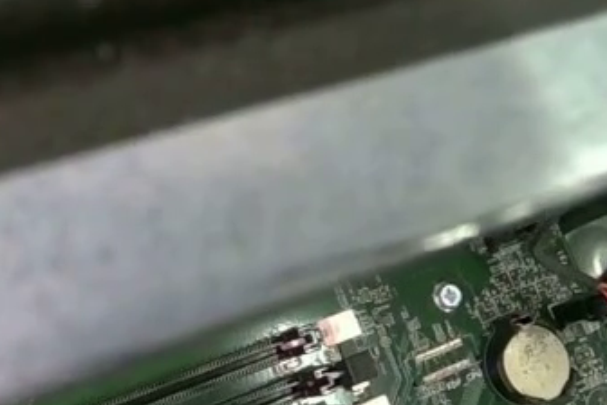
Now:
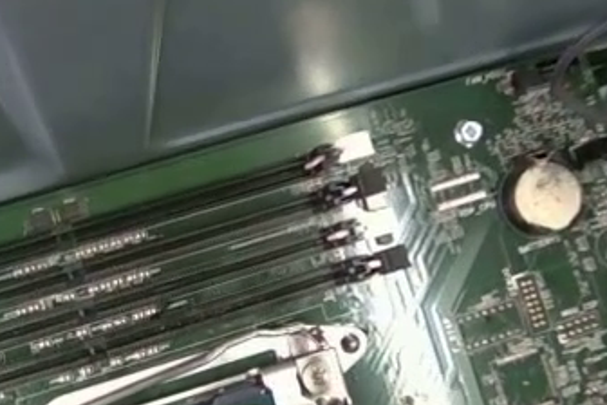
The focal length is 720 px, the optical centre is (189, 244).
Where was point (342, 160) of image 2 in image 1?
[322, 341]
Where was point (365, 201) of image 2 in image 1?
[352, 388]
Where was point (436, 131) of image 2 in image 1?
[414, 297]
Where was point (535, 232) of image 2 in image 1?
[527, 402]
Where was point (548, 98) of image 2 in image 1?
[520, 255]
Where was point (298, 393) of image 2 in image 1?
out of view
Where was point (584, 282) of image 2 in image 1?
out of view
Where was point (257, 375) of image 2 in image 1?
out of view
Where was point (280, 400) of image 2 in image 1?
out of view
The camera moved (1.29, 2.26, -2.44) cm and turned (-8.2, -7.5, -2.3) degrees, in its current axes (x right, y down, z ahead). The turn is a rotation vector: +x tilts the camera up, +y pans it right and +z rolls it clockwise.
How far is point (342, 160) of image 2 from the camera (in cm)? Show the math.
Match in image 1: (322, 341)
Lens distortion: small
Corrected for the turn = (322, 341) rotated by (8.2, 7.5, 2.3) degrees = (419, 246)
Disparity in y = 246 − 160 = 86 px
Pixels from centre = 246 − 244 = 2 px
Depth = (focal length × move down − pixels from centre × move ahead) ÷ disparity = (720 × 2.26 − 2 × (-2.44)) ÷ 86 = (1627.2 − (-4.88)) ÷ 86 = 1632.08 ÷ 86 = 19.0 cm
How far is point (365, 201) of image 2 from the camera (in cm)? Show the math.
Match in image 1: (352, 388)
Lens distortion: small
Corrected for the turn = (352, 388) rotated by (8.2, 7.5, 2.3) degrees = (447, 295)
Disparity in y = 295 − 201 = 94 px
Pixels from centre = 295 − 244 = 51 px
Depth = (focal length × move down − pixels from centre × move ahead) ÷ disparity = (720 × 2.26 − 51 × (-2.44)) ÷ 94 = (1627.2 − (-124.44)) ÷ 94 = 1751.64 ÷ 94 = 18.6 cm
